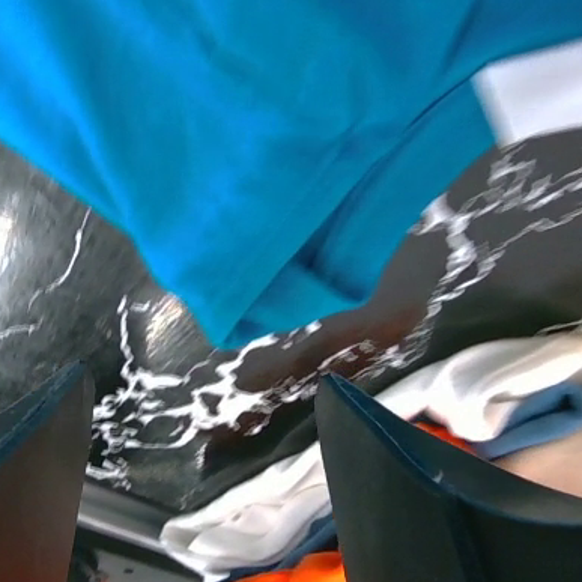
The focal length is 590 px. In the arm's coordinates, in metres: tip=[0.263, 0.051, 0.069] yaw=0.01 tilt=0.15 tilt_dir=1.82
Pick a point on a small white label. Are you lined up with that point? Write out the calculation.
Small white label: pixel (558, 89)
Going straight down, the gripper lands at: (204, 276)
Error right in the picture ≈ 0.085 m
Error up in the picture ≈ 0.060 m
Picture right, in the arm's axes = (cos(yaw), sin(yaw)) = (cos(0.01), sin(0.01)) = (1.000, 0.010)
Picture up, in the arm's axes = (-sin(yaw), cos(yaw)) = (-0.010, 1.000)
Move = error right * picture right + error up * picture up = 0.085 * (1.000, 0.010) + 0.060 * (-0.010, 1.000) = (0.084, 0.061) m
Target = tip + move = (0.263, 0.051) + (0.084, 0.061) = (0.347, 0.112) m
Distance to move = sqrt(0.084^2 + 0.061^2) = 0.104 m
Lined up (within 0.02 m)? 0.104 >= 0.02, so no
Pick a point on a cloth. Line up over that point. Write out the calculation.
Cloth: pixel (257, 104)
Going straight down, the gripper lands at: (204, 276)
Error right in the picture ≈ 0.014 m
Error up in the picture ≈ 0.054 m
Picture right, in the arm's axes = (cos(yaw), sin(yaw)) = (cos(0.01), sin(0.01)) = (1.000, 0.010)
Picture up, in the arm's axes = (-sin(yaw), cos(yaw)) = (-0.010, 1.000)
Move = error right * picture right + error up * picture up = 0.014 * (1.000, 0.010) + 0.054 * (-0.010, 1.000) = (0.013, 0.054) m
Target = tip + move = (0.263, 0.051) + (0.013, 0.054) = (0.276, 0.105) m
Distance to move = sqrt(0.013^2 + 0.054^2) = 0.056 m
Already lined up (within 0.02 m)? 0.056 >= 0.02, so no
